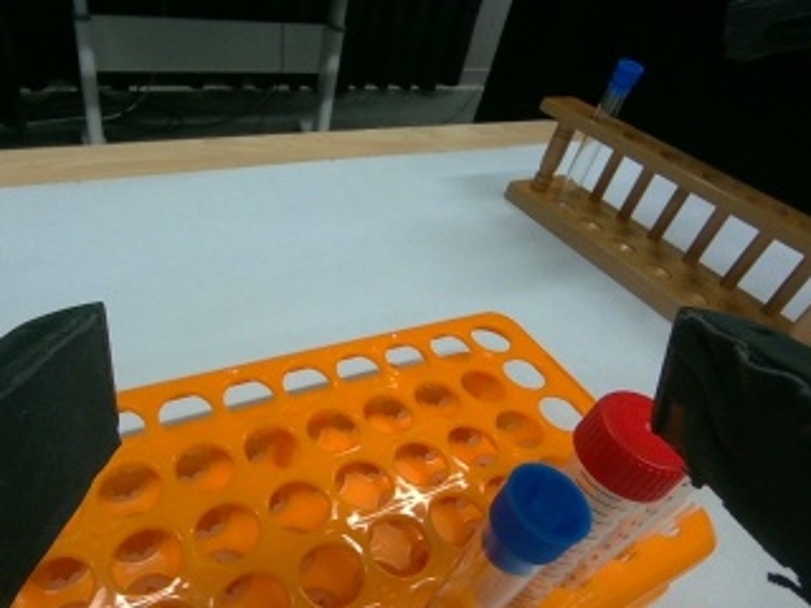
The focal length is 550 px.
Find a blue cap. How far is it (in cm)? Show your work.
Pixel: (538, 513)
Edges: (492, 560), (571, 481)
Size in the image = √((571 - 492)² + (560 - 481)²) = 112 px
Real size ≈ 2.2 cm
Distance = focal length × real size / size in the image = 550 × 2.2 / 112 = 10.8 cm
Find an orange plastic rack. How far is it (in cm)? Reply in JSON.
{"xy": [292, 500], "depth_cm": 17.3}
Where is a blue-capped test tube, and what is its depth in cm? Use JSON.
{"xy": [629, 69], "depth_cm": 36.3}
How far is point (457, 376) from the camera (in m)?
0.221
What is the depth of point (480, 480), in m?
0.184
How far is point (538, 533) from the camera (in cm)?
9.8
